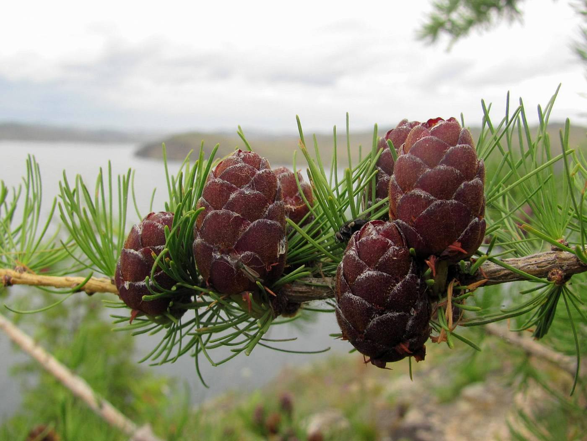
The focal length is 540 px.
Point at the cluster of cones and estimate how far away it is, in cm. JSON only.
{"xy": [370, 255], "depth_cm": 8.7}
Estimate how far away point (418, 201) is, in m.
0.087
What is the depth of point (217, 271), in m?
0.096
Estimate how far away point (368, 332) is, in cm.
8.8
